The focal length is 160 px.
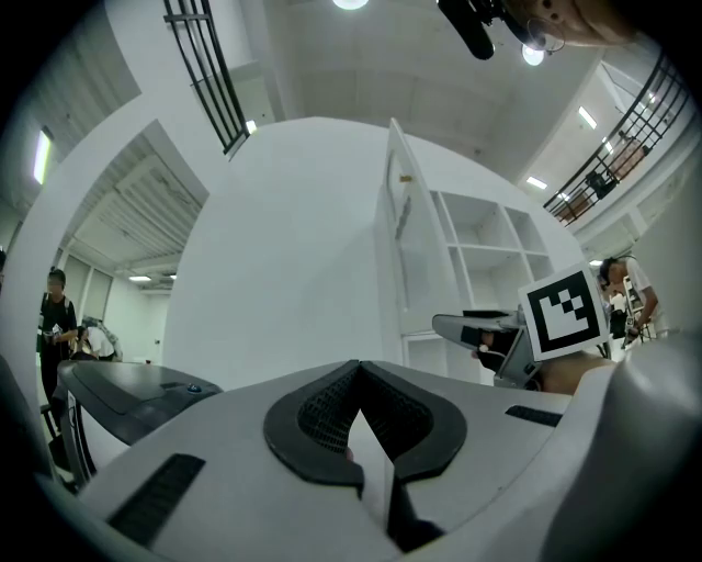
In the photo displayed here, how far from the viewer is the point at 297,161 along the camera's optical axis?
1.107 m

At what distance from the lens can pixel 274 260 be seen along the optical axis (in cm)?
79.6

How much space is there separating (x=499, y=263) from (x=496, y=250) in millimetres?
191

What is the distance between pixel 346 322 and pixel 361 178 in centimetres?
94.3

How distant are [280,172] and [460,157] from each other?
5.504 feet

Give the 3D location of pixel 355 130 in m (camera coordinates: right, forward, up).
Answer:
(0.019, 1.350, 1.537)

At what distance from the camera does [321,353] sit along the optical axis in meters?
0.648

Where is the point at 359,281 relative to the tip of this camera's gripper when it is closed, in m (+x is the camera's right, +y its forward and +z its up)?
(0.016, 0.657, 0.047)

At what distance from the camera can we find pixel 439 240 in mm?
244

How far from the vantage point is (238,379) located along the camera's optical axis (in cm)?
58.8

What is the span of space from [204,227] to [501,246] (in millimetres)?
1840

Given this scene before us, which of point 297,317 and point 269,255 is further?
point 269,255

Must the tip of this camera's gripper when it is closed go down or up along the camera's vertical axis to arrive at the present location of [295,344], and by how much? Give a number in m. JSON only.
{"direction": "down", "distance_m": 0.219}

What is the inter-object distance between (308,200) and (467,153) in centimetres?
492.9

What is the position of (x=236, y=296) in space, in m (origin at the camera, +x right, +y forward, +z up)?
(-0.587, 0.724, -0.083)

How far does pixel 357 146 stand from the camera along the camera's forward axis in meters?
1.200

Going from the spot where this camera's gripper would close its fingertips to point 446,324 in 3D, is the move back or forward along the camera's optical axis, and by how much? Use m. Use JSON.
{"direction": "forward", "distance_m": 0.078}

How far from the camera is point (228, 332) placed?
26.07 inches

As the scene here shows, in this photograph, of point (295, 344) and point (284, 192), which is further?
point (284, 192)

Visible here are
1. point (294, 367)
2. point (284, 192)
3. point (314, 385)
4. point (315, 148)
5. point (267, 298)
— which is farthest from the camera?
point (315, 148)

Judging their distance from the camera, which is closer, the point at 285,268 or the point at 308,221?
the point at 285,268

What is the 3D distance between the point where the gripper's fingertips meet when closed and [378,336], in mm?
608

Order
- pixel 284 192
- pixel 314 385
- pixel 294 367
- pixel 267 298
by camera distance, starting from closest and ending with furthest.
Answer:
pixel 314 385
pixel 294 367
pixel 267 298
pixel 284 192

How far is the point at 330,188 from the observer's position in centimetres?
98.7

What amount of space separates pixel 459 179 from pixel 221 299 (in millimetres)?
1836

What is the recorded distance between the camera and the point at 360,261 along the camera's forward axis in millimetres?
803

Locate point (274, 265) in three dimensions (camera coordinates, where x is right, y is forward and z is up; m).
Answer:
(-0.400, 0.786, 0.076)
